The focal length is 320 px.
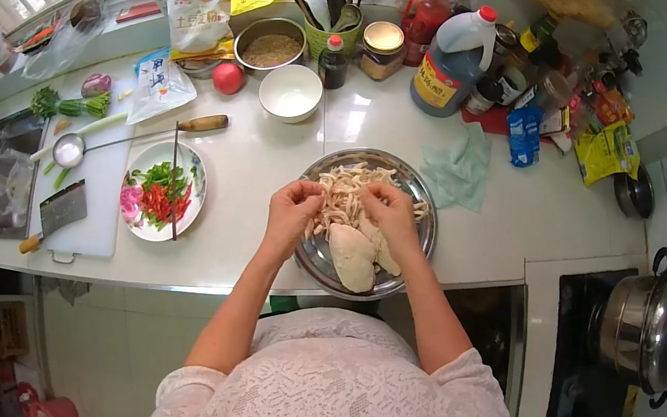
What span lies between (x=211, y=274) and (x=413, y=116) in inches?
21.20

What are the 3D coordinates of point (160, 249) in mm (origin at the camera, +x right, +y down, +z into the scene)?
(-355, 79, 583)

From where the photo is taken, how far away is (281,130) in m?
0.650

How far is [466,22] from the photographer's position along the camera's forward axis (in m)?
0.439

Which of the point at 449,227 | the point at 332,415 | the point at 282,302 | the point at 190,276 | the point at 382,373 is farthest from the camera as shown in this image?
the point at 282,302

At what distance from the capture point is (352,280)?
557mm

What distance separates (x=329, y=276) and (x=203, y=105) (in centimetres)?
46.0

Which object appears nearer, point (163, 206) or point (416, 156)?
point (163, 206)

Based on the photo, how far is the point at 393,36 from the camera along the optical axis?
1.956ft

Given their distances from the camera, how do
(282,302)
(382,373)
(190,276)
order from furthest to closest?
(282,302) > (190,276) > (382,373)

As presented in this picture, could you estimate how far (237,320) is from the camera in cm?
37.5

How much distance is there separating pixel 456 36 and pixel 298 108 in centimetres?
32.8

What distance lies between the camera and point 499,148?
26.38 inches

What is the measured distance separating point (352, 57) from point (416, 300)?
1.779 ft

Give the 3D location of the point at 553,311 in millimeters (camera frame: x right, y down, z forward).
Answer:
(527, 238, 603)

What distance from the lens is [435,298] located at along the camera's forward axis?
405mm

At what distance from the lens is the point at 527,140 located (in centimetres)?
63.9

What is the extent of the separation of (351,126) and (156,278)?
1.671 ft

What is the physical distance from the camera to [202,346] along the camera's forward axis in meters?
0.351

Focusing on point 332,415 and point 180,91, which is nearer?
point 332,415

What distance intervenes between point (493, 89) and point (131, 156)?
829 millimetres

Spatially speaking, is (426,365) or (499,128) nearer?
(426,365)

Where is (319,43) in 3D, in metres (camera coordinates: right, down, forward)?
(-0.031, -0.341, 0.600)
